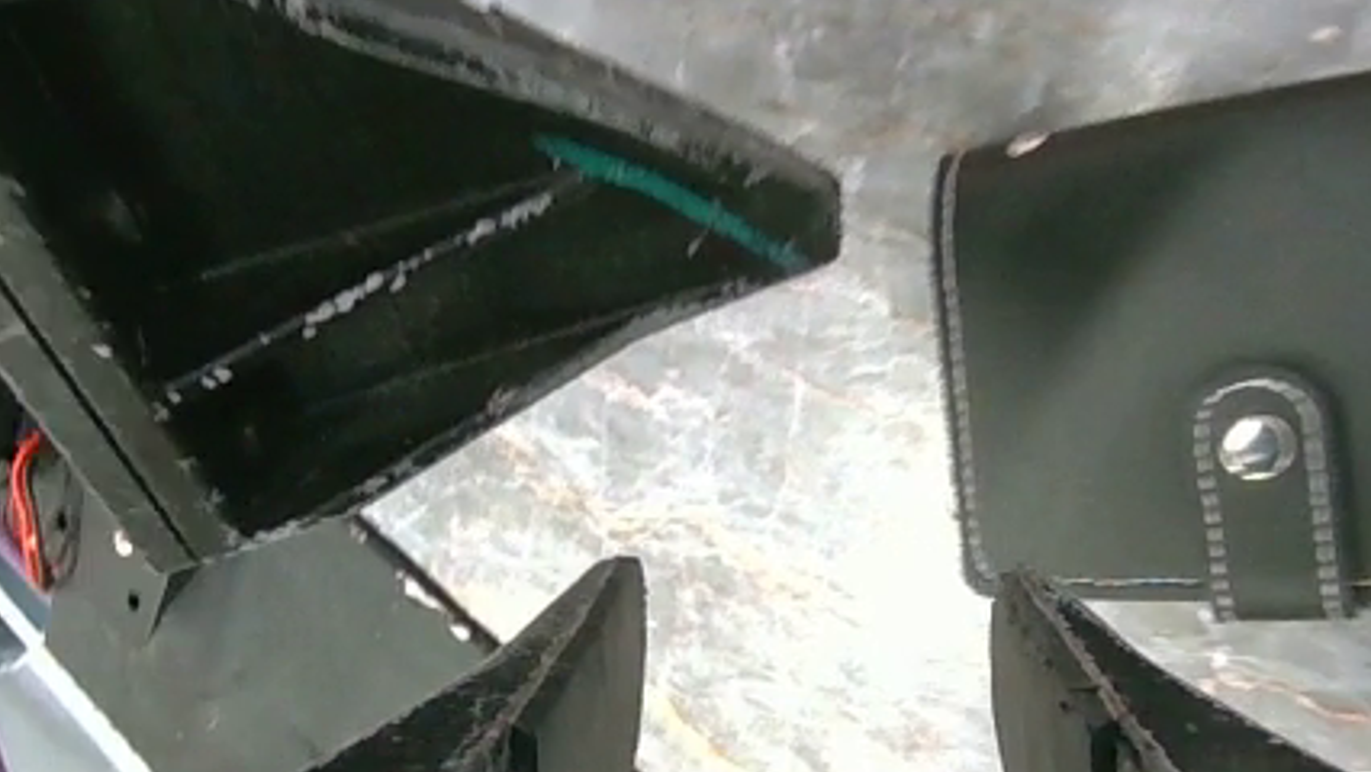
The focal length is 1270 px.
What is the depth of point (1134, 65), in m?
0.216
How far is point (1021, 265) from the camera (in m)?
0.214
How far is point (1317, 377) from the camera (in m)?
0.193
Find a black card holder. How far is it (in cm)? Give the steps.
Pixel: (1292, 352)
Endpoints: (1279, 92), (1304, 616)
Apparent span = sqrt((1304 - 1279)**2 + (616 - 92)**2) = 525 px
Physical span ~ 8.1 cm
Depth = focal length * physical span / apparent span = 1270 * 8.1 / 525 = 19.6 cm
